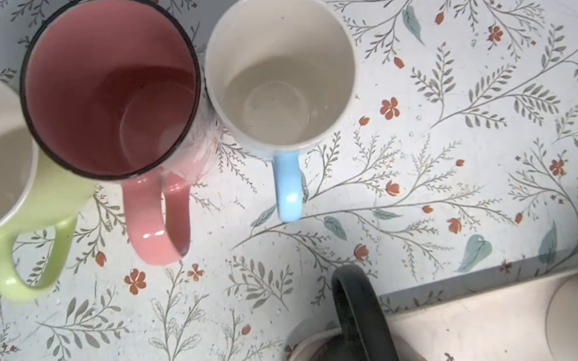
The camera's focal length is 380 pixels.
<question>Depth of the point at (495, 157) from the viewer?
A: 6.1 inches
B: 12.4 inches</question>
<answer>B</answer>
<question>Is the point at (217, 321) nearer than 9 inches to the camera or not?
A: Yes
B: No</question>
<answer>B</answer>
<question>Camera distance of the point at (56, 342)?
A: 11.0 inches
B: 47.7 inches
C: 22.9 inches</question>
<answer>A</answer>
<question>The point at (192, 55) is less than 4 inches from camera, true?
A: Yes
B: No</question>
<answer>B</answer>
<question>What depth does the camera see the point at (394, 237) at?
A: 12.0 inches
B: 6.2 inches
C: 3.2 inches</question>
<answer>A</answer>
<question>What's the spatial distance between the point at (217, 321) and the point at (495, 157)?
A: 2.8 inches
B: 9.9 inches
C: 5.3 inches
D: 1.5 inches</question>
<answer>B</answer>
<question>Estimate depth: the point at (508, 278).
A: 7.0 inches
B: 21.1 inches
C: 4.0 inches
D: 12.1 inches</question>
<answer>D</answer>
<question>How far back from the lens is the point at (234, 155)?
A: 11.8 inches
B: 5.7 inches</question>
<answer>A</answer>
